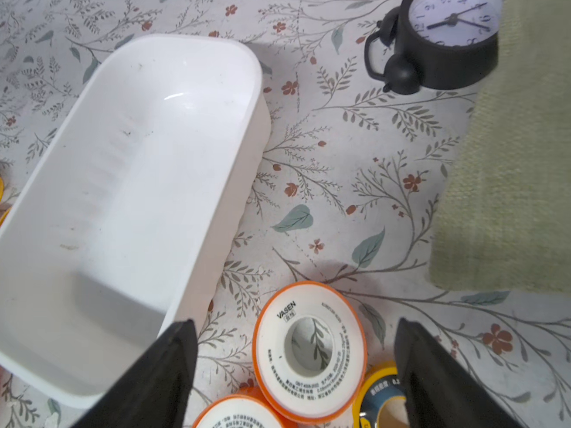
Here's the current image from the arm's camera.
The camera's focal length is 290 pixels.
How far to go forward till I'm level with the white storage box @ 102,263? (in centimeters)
13 centimeters
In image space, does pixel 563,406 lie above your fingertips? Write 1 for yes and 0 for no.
0
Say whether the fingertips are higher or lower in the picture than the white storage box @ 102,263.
lower
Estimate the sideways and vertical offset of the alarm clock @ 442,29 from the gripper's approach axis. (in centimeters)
12 centimeters right / 8 centimeters up
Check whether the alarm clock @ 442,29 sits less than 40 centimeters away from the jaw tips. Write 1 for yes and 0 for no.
1
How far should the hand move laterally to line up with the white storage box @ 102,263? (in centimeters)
17 centimeters left
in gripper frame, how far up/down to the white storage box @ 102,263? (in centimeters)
9 centimeters down
